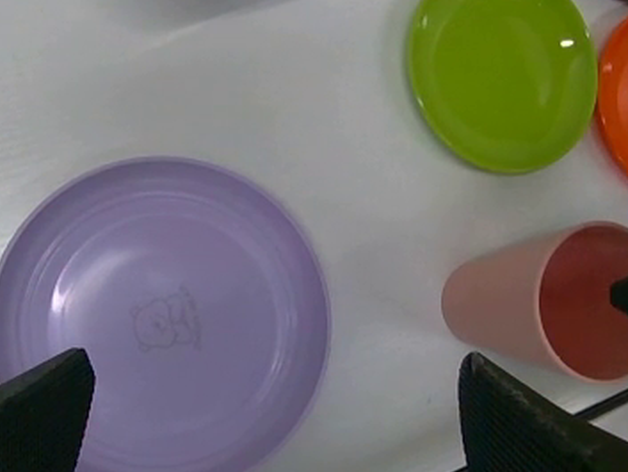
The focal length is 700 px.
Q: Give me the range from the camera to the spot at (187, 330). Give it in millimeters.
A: 427 mm.
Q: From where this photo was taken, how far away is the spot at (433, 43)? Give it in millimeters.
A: 492 mm.
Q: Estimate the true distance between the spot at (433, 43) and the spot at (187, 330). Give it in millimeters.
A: 257 mm.
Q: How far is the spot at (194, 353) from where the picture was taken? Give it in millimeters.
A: 427 mm.
